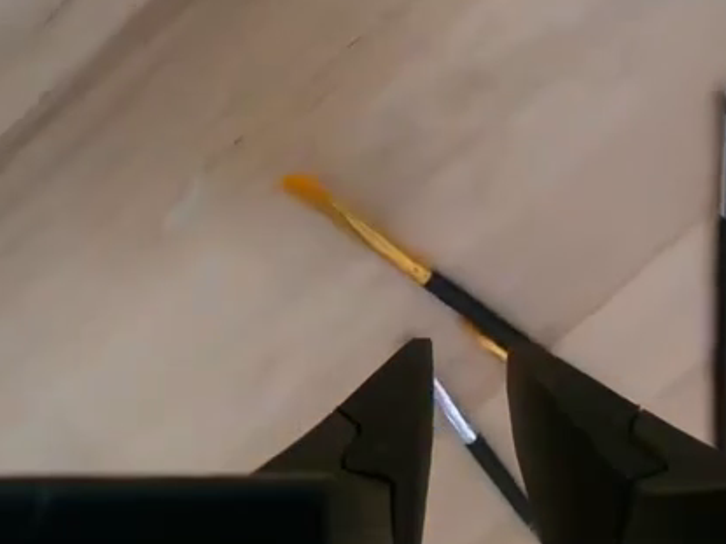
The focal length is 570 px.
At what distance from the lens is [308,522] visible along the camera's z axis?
0.035 m

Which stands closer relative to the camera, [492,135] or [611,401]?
[611,401]

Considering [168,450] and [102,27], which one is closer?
[102,27]

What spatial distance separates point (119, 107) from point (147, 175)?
0.050 ft

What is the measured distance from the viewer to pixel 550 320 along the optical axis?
0.552 ft

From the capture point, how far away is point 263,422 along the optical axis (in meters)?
0.162

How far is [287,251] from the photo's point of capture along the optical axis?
0.474 feet

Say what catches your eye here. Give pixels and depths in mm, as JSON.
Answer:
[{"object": "orange-tipped paintbrush", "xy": [383, 247], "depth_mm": 147}]

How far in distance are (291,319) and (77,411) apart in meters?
0.058

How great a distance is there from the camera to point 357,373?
16.2 centimetres

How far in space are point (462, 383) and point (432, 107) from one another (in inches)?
3.24

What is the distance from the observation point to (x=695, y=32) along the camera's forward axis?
0.143 m

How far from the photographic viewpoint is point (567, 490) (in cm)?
7.2

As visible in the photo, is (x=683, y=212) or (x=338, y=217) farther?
(x=683, y=212)

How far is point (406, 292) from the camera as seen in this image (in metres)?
0.155

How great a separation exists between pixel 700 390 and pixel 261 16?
0.617 feet

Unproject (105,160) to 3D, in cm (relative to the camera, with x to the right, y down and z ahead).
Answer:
(-5.6, -2.4, 12.9)

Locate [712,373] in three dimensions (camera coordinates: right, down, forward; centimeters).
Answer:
(12.6, 3.7, 19.1)
